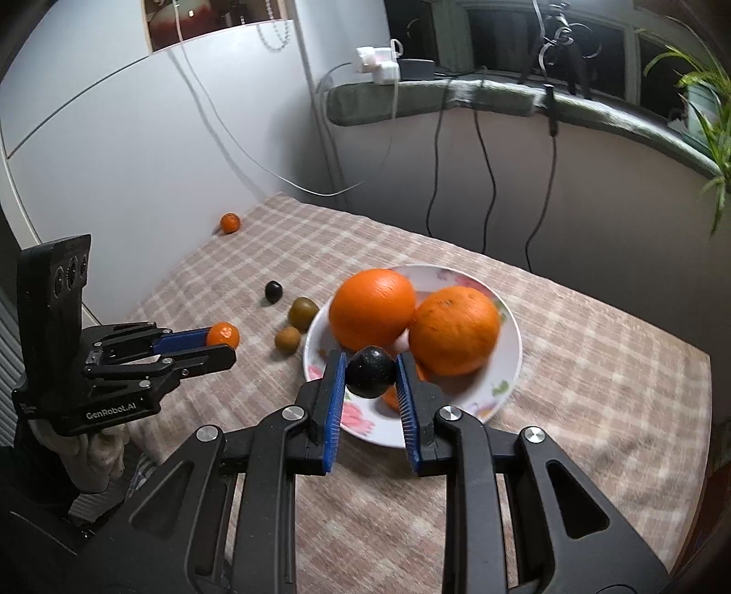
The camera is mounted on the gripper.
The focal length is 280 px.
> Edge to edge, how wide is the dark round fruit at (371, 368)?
approximately 2.4 cm
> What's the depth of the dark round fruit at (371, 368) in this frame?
approximately 11.8 cm
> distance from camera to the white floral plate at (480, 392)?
approximately 18.7 cm
